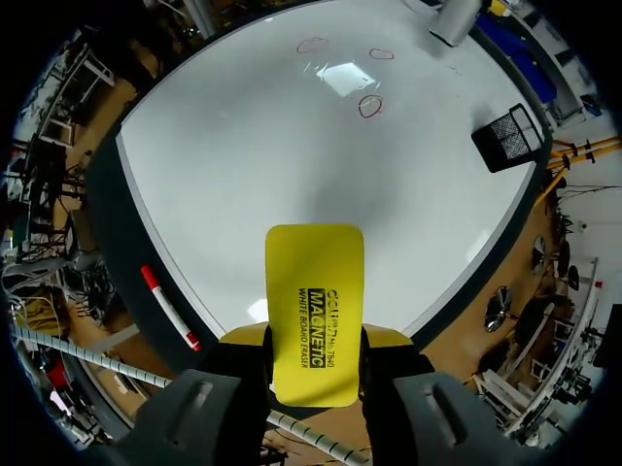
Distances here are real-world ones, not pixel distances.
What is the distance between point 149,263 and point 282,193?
0.22 m

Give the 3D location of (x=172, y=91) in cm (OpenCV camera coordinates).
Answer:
(-24.3, -24.7, 21.4)

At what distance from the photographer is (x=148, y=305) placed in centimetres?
22.6

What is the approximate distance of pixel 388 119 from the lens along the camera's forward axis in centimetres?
22.2

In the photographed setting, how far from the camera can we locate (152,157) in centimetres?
21.6

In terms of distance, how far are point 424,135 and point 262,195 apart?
0.23 metres

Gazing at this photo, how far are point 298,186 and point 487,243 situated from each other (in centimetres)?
28.5

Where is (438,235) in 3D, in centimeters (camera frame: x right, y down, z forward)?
(15.6, -0.3, 22.7)

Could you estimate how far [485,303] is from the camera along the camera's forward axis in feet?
0.80

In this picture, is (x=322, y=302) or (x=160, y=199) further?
(x=160, y=199)

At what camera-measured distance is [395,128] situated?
223 mm

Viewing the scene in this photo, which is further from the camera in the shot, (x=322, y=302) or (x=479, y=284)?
(x=479, y=284)

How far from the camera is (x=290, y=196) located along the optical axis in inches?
8.74

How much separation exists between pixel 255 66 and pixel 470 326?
534 mm

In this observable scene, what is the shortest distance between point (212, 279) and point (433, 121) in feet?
1.20

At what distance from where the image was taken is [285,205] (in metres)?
0.22

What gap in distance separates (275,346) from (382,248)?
0.569ft

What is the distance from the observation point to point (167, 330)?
0.748 feet

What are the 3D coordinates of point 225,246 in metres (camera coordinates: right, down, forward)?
(-0.104, 0.010, 0.221)

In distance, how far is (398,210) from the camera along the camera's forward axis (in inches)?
8.86
